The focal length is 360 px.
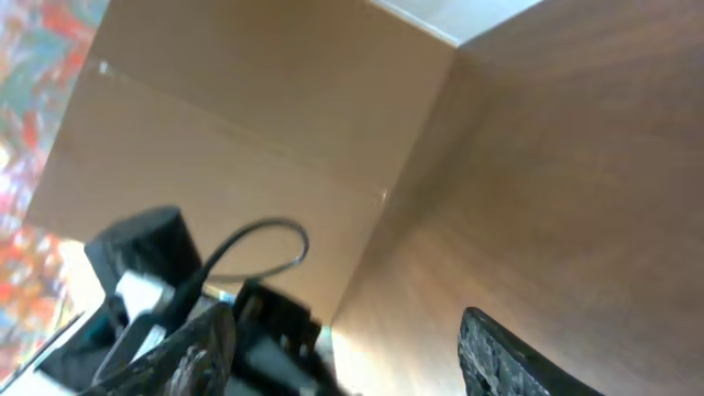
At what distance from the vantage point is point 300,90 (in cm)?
85.8

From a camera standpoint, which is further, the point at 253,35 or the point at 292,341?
the point at 253,35

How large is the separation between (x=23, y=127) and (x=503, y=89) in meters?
2.81

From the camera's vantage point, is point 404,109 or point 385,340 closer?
point 385,340

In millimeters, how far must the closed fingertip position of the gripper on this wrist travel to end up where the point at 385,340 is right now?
565

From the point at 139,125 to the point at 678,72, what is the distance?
92.1 centimetres

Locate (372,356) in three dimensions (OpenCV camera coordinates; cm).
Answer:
(4.1, 28.6, 63.6)

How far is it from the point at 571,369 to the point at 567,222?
132mm

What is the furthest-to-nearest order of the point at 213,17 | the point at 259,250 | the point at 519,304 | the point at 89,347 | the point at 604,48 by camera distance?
1. the point at 259,250
2. the point at 213,17
3. the point at 604,48
4. the point at 519,304
5. the point at 89,347

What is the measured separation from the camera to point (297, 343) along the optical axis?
0.824ft

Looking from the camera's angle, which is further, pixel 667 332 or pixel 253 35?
pixel 253 35

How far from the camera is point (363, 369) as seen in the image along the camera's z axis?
2.134ft

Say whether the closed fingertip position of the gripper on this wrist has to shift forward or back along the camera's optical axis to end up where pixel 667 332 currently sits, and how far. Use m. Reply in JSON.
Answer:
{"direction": "forward", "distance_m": 0.134}

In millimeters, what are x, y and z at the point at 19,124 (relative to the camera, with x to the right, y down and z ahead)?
(-2049, -445, 2199)

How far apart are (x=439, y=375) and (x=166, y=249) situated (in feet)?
1.15

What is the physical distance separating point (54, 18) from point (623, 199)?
2926 mm

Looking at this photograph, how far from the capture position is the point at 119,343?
0.17 metres

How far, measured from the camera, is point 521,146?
0.46 m

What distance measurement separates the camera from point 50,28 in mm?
2139

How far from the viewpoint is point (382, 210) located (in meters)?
0.94

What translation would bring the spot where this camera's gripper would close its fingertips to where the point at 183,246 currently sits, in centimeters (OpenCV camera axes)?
(-12.8, 0.4, 17.9)

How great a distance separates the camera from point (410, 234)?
2.280ft

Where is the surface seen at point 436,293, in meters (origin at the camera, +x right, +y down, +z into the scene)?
(0.126, 0.140, 0.518)

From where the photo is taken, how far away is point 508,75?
577 millimetres

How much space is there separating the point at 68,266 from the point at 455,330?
2.80 metres

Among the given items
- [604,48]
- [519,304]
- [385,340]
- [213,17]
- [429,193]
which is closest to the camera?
[519,304]

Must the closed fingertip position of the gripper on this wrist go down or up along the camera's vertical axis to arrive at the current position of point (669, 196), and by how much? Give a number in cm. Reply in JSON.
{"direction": "up", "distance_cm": 3.5}
